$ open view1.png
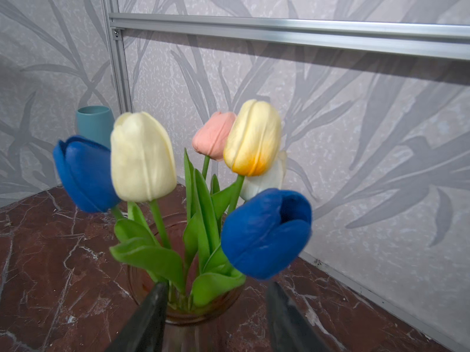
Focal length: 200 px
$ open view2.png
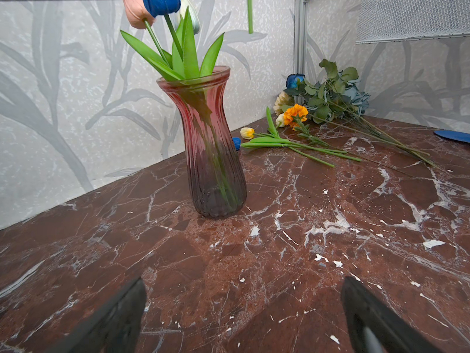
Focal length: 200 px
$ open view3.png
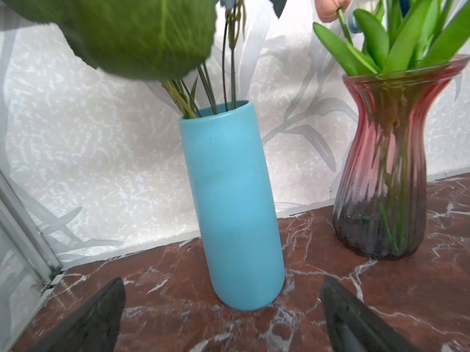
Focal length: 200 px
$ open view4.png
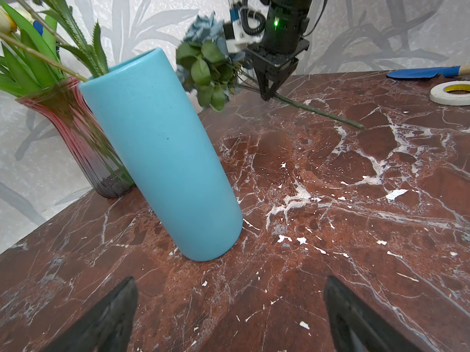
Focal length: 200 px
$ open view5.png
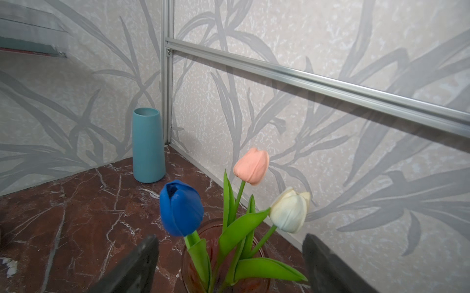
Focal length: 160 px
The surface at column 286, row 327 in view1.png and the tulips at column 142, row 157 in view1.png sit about 86 mm from each other.
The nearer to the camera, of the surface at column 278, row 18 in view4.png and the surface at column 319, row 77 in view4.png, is the surface at column 278, row 18 in view4.png.
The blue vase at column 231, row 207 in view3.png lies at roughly 191 mm from the camera.
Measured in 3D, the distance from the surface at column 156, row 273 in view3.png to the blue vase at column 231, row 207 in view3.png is 208 mm.
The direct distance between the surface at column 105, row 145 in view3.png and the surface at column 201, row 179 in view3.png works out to 242 mm.
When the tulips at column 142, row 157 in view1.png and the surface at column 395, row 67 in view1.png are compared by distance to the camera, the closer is the tulips at column 142, row 157 in view1.png.
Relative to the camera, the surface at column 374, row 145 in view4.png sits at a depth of 330 mm.
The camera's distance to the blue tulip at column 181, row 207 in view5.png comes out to 125 mm.
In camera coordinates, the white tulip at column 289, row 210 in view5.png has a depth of 161 mm.
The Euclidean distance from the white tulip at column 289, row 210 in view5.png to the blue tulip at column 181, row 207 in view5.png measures 102 mm.
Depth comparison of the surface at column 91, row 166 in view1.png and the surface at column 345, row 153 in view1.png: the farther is the surface at column 345, row 153 in view1.png.
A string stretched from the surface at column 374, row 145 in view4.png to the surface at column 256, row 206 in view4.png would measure 218 mm.
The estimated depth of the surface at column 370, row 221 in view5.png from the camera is 368 mm.
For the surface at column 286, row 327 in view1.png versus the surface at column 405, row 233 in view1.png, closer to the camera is the surface at column 286, row 327 in view1.png.
